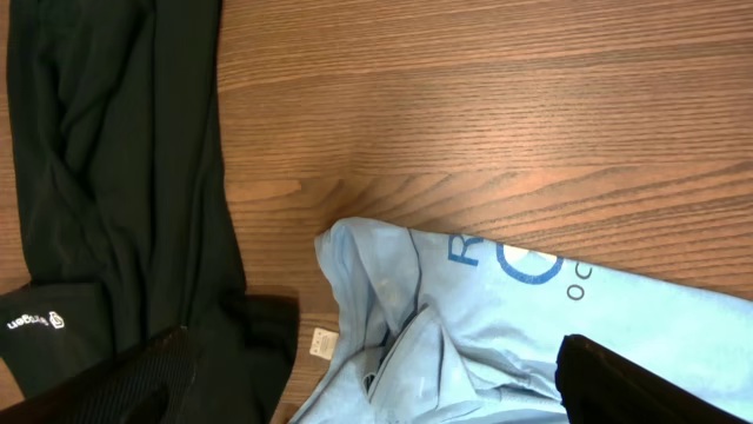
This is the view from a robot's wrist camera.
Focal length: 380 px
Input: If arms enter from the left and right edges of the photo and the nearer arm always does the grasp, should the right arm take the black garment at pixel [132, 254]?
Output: no
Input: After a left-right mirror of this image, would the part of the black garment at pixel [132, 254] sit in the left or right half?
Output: right
